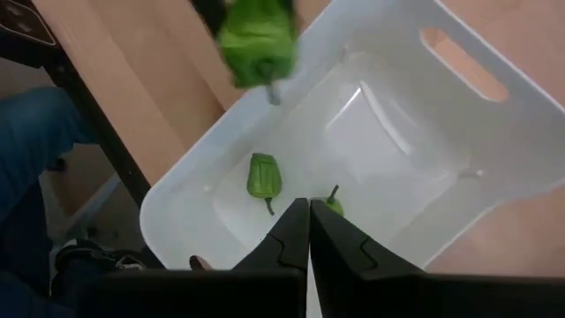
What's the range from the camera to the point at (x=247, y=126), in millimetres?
199 millimetres.
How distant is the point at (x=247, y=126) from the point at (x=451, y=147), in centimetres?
14.9 centimetres.
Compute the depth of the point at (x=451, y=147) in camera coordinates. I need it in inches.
8.2 inches.
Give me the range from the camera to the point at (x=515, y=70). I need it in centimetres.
13.0 centimetres.
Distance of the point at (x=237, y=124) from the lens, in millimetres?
178 millimetres.
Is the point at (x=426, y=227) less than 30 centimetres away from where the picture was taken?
Yes.
